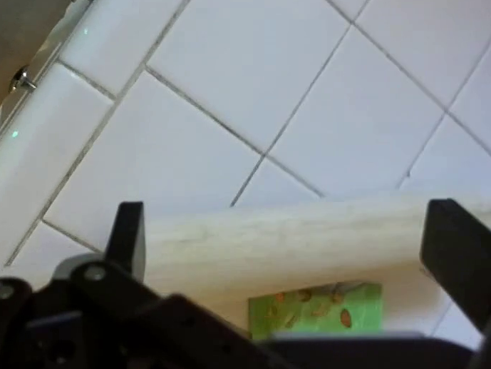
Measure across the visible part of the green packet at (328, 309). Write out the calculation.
Physical span ≈ 10.5 cm
Opposite edges: (247, 314), (382, 306)
Span in pixels = √((382 - 247)² + (314 - 306)²) = 135 px
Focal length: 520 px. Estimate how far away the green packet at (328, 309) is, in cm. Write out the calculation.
Depth = focal length × physical span / span in pixels = 520 × 10.5 / 135 = 40.4 cm
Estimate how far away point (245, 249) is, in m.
0.299
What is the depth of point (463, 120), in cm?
40.7
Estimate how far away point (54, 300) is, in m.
0.114
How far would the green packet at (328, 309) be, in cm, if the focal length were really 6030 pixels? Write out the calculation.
Depth = focal length × physical span / span in pixels = 6030 × 10.5 / 135 = 469.0 cm
